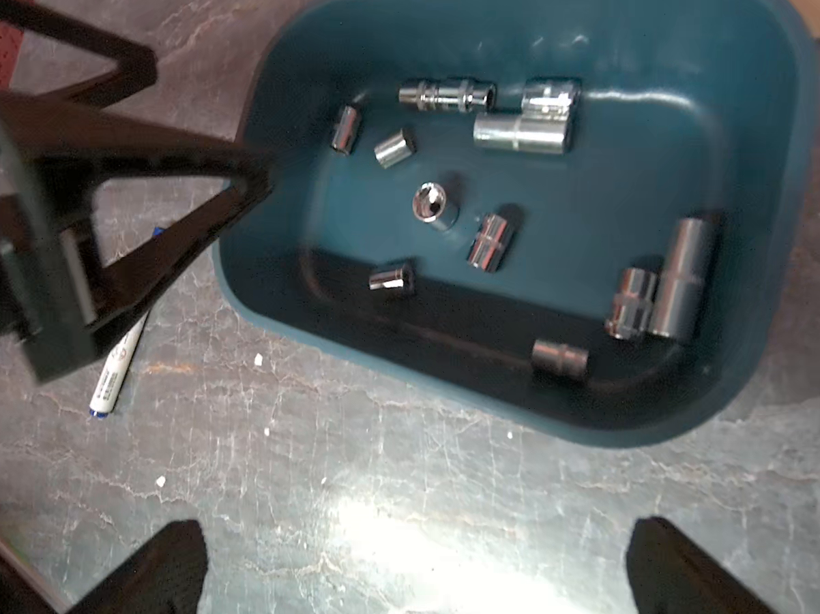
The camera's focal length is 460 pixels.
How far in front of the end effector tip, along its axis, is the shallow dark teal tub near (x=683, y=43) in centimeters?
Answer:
about 15.0 cm
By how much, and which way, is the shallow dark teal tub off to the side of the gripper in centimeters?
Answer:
11.2 cm right
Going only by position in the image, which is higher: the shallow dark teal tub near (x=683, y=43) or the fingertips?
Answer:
the shallow dark teal tub near (x=683, y=43)
